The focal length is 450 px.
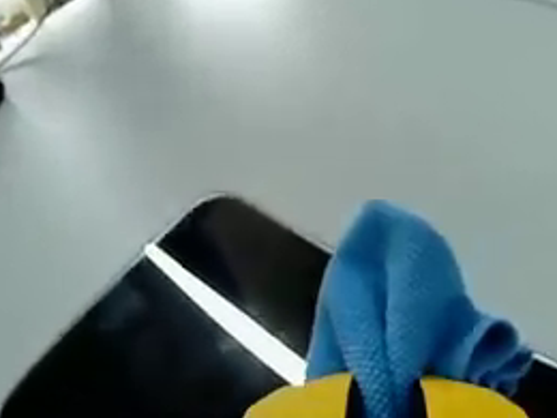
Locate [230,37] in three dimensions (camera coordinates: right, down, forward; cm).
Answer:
(-3.9, -12.7, 32.2)

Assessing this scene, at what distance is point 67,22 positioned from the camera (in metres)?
0.49

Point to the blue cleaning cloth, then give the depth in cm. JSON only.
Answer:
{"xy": [395, 292], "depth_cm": 11.6}

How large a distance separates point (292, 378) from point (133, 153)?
167 millimetres

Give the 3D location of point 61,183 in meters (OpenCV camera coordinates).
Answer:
(-0.134, -0.013, 0.255)

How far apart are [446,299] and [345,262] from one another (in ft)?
0.10

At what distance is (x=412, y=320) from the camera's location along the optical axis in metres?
0.11

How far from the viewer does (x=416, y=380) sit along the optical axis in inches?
4.04

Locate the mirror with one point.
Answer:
[112,391]

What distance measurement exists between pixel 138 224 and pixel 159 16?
0.883ft

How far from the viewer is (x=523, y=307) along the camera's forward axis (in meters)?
0.14

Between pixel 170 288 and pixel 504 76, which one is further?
pixel 504 76

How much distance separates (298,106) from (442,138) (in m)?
0.08

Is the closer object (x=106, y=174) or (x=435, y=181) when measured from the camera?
(x=435, y=181)

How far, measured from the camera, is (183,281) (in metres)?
0.18

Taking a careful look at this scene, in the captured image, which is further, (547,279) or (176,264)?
(176,264)

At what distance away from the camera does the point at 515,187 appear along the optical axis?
6.64 inches

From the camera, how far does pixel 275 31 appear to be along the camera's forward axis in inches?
12.31

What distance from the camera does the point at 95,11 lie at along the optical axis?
0.48 m
